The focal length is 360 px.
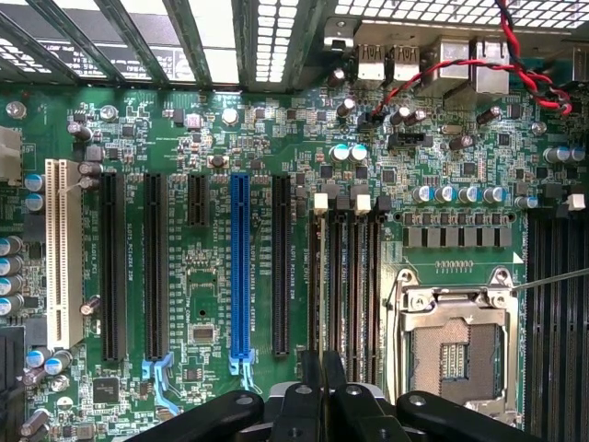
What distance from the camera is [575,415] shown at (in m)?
0.20

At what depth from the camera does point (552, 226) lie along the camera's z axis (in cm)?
20.0

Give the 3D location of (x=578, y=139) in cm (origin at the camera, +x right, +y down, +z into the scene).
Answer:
(16.4, -4.9, 20.6)

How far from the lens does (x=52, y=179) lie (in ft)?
0.53

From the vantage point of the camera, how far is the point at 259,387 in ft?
0.61

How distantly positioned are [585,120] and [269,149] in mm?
183

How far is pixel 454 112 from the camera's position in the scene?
197mm

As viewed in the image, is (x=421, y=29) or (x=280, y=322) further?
(x=280, y=322)

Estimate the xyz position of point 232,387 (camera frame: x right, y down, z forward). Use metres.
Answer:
(-0.032, 0.084, 0.186)

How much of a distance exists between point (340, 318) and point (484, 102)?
133mm

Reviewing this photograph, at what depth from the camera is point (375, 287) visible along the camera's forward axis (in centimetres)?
19.1

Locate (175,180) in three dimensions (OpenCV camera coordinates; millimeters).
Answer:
(-59, -23, 181)

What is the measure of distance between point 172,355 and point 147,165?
0.10m

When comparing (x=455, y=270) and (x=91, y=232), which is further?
(x=455, y=270)

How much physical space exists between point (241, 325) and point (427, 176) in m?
0.12

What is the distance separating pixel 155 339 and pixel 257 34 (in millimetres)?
144

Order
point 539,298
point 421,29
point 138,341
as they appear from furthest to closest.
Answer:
point 539,298 → point 138,341 → point 421,29

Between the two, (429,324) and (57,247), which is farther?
(429,324)

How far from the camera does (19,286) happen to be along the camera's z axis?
0.559ft

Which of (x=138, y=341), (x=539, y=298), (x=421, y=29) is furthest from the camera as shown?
(x=539, y=298)

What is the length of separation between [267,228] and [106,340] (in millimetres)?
94

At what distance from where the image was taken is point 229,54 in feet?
0.48

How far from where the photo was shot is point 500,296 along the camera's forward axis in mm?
196
